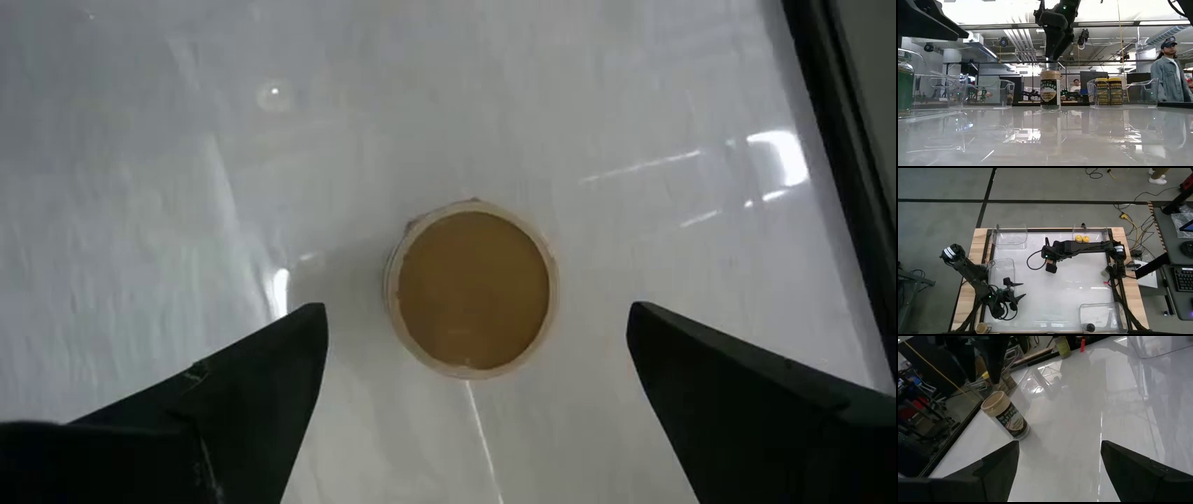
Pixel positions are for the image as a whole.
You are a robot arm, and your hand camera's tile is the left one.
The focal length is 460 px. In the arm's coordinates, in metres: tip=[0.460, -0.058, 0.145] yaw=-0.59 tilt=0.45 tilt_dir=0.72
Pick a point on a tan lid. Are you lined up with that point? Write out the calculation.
Tan lid: pixel (470, 291)
Where the gripper would land: (460, 318)
Error right in the image ≈ 0.004 m
Error up in the image ≈ 0.009 m
Image right, in the arm's axes = (cos(yaw), sin(yaw)) = (cos(-0.59), sin(-0.59)) = (0.831, -0.556)
Image up, in the arm's axes = (-sin(yaw), cos(yaw)) = (0.556, 0.831)
Move = error right × image right + error up × image up = 0.004 × (0.831, -0.556) + 0.009 × (0.556, 0.831) = (0.008, 0.005) m
New position = tip + move = (0.460, -0.058) + (0.008, 0.005) = (0.468, -0.053) m
Length of the move = √(0.008² + 0.005²) = 0.009 m
Lined up (within 0.02 m)? 0.009 < 0.02, so yes
